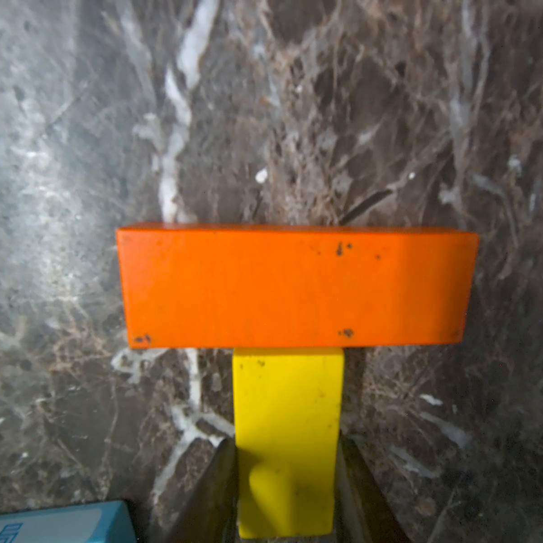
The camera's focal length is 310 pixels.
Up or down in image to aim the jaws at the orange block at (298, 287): Up.
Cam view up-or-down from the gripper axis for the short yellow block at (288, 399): Up.
